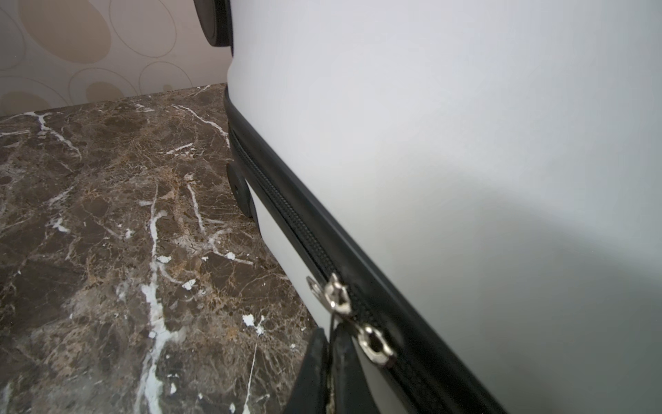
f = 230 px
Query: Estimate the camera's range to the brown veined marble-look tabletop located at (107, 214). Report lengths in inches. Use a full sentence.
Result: In this image, the depth of the brown veined marble-look tabletop located at (107, 214) is roughly 9.7 in.
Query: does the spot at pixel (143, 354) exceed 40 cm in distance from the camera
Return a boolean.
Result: false
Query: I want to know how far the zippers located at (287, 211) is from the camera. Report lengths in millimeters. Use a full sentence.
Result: Seen from the camera, the zippers located at (287, 211) lies at a depth of 105 mm.
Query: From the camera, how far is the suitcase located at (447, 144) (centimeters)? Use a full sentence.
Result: Seen from the camera, the suitcase located at (447, 144) lies at a depth of 5.0 cm.
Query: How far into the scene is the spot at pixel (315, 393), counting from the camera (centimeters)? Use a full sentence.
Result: The range from the camera to the spot at pixel (315, 393) is 6.0 cm.
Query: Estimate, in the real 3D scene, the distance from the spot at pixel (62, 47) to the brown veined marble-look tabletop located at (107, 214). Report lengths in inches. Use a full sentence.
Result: The distance of the spot at pixel (62, 47) from the brown veined marble-look tabletop located at (107, 214) is about 15.1 in.
